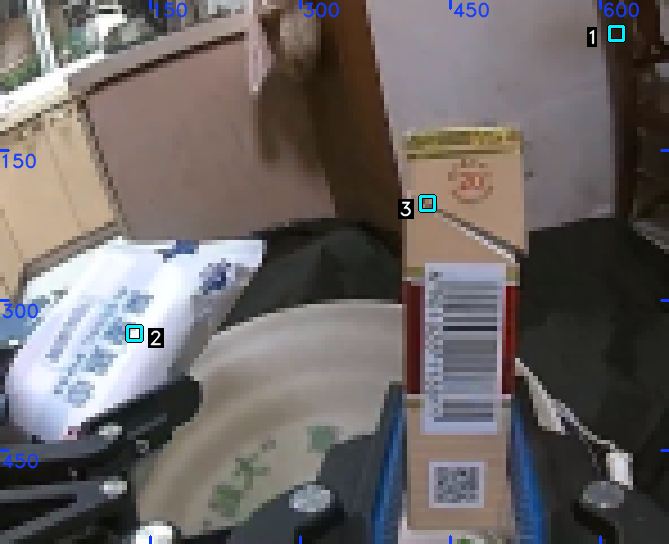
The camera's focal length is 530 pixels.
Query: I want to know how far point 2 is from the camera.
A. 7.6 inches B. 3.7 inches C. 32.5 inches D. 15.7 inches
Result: A.
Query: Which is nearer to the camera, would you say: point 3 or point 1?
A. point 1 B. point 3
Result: B.
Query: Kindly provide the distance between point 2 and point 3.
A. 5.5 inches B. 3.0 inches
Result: A.
